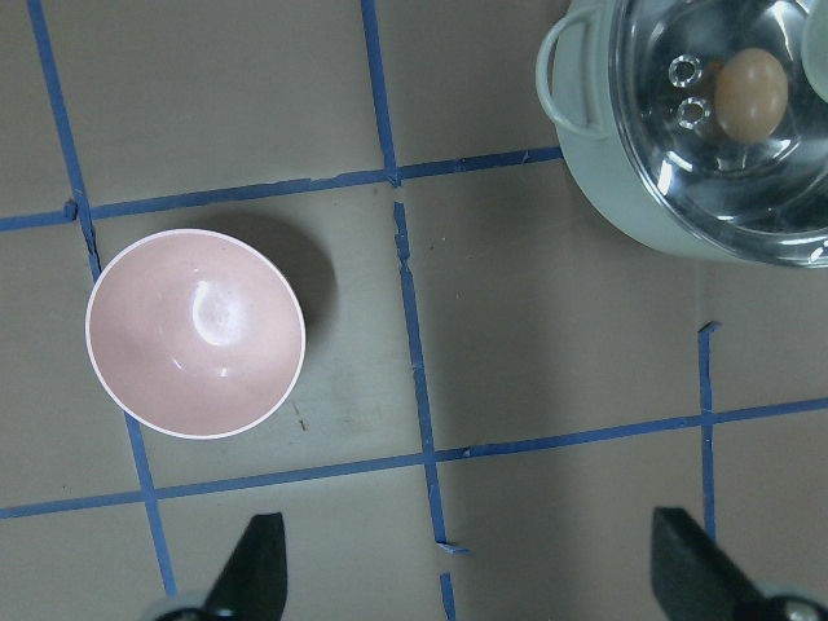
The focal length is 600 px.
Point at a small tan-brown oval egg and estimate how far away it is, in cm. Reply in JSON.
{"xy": [752, 83], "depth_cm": 38.3}
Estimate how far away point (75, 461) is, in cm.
49.9
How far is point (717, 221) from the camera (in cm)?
35.0
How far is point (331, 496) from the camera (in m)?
0.513
